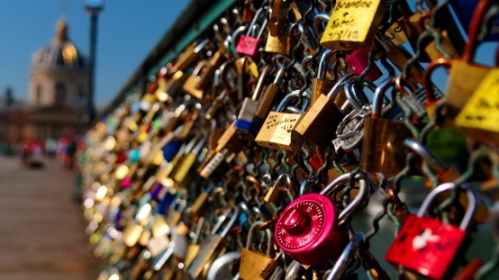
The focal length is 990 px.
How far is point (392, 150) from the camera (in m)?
0.609
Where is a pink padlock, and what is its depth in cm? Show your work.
Position in the image: (318, 222)
Edge pixels: (287, 253), (366, 176)
Apparent span = √((366 - 287)² + (253 - 176)²) = 110 px
Real span ≈ 7.5 cm
Distance = focal length × real span / apparent span = 990 × 7.5 / 110 = 67.5 cm
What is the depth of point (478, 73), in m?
0.535
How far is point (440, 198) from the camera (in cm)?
57.3
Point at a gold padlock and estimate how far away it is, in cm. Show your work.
Position in the image: (383, 139)
Edge pixels: (383, 83), (385, 174)
Apparent span = √((385 - 383)² + (174 - 83)²) = 91 px
Real span ≈ 5.6 cm
Distance = focal length × real span / apparent span = 990 × 5.6 / 91 = 60.9 cm
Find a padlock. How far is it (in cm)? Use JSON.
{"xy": [465, 65], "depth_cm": 54.0}
